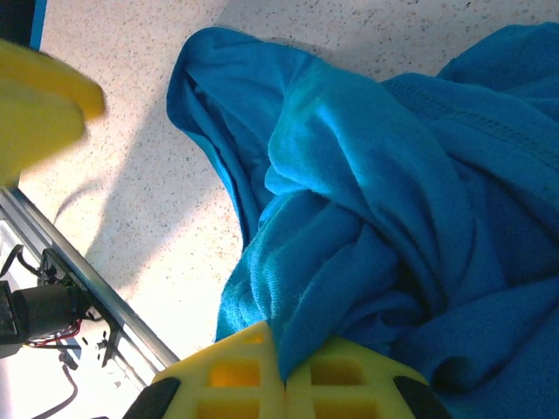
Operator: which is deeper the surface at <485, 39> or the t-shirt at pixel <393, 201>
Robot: The surface at <485, 39>
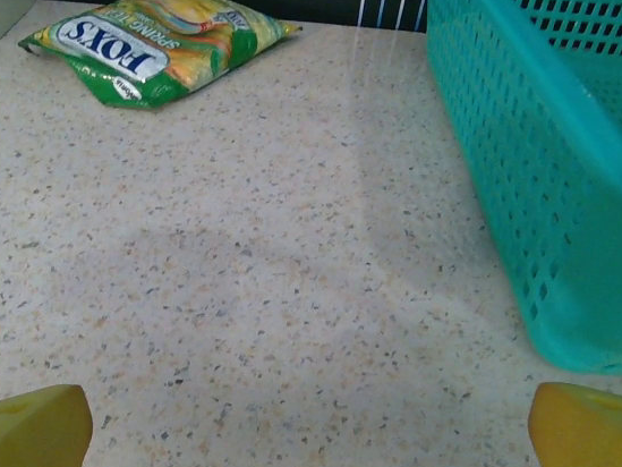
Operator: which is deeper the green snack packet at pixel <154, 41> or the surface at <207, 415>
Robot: The green snack packet at pixel <154, 41>
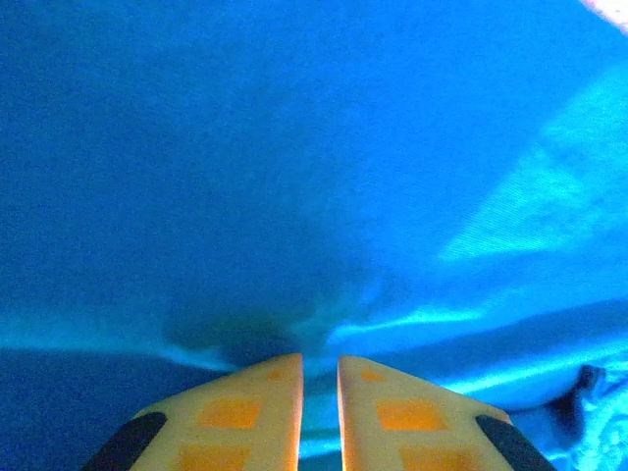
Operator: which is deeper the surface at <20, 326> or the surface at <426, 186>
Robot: The surface at <426, 186>
